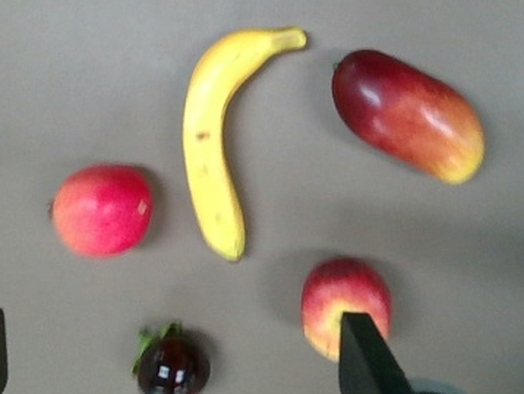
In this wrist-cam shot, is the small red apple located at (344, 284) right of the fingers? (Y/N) Y
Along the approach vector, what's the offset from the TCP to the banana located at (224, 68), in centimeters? 28.1 centimeters
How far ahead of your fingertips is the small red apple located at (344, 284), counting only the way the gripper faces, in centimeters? 23.6 centimeters
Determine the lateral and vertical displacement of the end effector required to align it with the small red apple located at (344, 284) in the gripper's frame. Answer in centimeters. right 10.8 centimeters, down 7.2 centimeters
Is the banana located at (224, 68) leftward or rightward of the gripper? right
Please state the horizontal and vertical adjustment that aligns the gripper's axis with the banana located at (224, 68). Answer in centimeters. right 2.3 centimeters, up 8.3 centimeters
